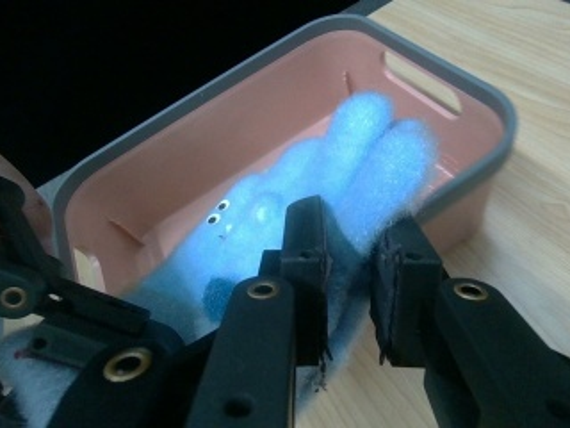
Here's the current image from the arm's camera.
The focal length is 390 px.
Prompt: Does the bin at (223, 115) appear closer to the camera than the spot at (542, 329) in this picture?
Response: Nope

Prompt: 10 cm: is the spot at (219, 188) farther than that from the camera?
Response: Yep

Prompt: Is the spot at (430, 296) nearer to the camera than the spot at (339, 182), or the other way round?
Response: The spot at (430, 296)

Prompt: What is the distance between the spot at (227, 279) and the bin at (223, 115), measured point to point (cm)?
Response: About 23.5 cm

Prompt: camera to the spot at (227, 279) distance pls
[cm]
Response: About 10.3 cm

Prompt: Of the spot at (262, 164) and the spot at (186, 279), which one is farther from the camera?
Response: The spot at (262, 164)

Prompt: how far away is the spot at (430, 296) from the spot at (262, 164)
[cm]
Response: About 28.8 cm

